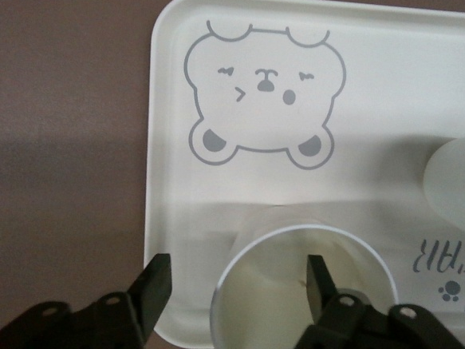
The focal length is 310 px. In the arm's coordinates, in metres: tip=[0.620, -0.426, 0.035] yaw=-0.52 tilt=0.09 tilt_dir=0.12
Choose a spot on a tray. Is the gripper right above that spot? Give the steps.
Tray: at (314, 107)
Going straight down, the gripper lands at: (238, 274)
Error right in the picture ≈ 0.052 m
Error up in the picture ≈ 0.095 m
Picture right, in the arm's axes = (cos(yaw), sin(yaw)) = (cos(-0.52), sin(-0.52)) = (0.868, -0.497)
Picture up, in the arm's axes = (-sin(yaw), cos(yaw)) = (0.497, 0.868)
Move = error right × picture right + error up × picture up = 0.052 × (0.868, -0.497) + 0.095 × (0.497, 0.868) = (0.092, 0.057) m
Target = tip + move = (0.620, -0.426) + (0.092, 0.057) = (0.712, -0.369) m
Length of the move = √(0.092² + 0.057²) = 0.108 m
Lined up (within 0.02 m)? 0.108 ≥ 0.02, so no
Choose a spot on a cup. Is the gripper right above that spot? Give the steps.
Cup: at (259, 305)
Going straight down, the gripper lands at: (238, 274)
Error right in the picture ≈ 0.012 m
Error up in the picture ≈ -0.019 m
Picture right, in the arm's axes = (cos(yaw), sin(yaw)) = (cos(-0.52), sin(-0.52)) = (0.868, -0.497)
Picture up, in the arm's axes = (-sin(yaw), cos(yaw)) = (0.497, 0.868)
Move = error right × picture right + error up × picture up = 0.012 × (0.868, -0.497) + (-0.019) × (0.497, 0.868) = (0.001, -0.022) m
Target = tip + move = (0.620, -0.426) + (0.001, -0.022) = (0.621, -0.448) m
Length of the move = √(0.001² + (-0.022)²) = 0.022 m
Lined up (within 0.02 m)? 0.022 ≥ 0.02, so no
